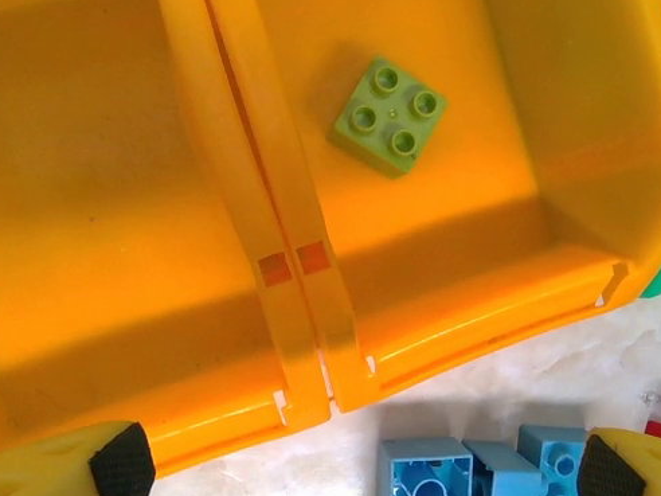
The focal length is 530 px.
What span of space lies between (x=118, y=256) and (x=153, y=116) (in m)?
0.052

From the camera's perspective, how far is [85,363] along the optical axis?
19.4 centimetres

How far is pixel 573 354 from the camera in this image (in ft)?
0.730

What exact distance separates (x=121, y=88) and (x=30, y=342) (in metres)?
0.097

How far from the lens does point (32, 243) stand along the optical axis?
0.192m

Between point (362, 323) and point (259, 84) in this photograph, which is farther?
point (362, 323)

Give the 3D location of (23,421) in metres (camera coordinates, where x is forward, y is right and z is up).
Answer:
(0.192, -0.109, -0.062)

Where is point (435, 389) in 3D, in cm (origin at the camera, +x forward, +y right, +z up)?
(21.4, 4.3, -5.8)

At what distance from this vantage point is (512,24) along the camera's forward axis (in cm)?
19.9

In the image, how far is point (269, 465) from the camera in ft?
0.676

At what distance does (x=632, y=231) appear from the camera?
17.0cm

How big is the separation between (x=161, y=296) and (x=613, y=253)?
0.164 m

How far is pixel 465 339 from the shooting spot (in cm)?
17.7

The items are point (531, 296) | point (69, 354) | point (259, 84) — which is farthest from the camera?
point (69, 354)

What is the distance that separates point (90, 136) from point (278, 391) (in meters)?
0.114

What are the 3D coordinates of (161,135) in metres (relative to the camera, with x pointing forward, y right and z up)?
(0.197, -0.061, 0.041)

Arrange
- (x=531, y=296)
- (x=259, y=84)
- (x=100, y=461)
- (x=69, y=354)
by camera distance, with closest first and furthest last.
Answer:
(x=100, y=461) < (x=259, y=84) < (x=531, y=296) < (x=69, y=354)

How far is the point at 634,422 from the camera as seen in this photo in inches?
8.92

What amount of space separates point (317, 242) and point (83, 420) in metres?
0.115

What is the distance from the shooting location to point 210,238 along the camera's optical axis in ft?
0.655

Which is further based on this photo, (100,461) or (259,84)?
(259,84)

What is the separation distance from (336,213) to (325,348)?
0.258ft

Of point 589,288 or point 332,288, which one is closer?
point 332,288
